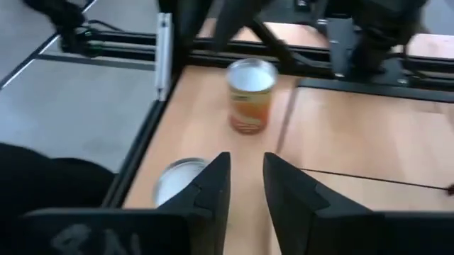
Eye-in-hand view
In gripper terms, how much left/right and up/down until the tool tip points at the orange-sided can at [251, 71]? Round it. 2 centimeters to the right, 2 centimeters up.
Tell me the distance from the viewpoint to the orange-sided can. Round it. 32 centimeters.
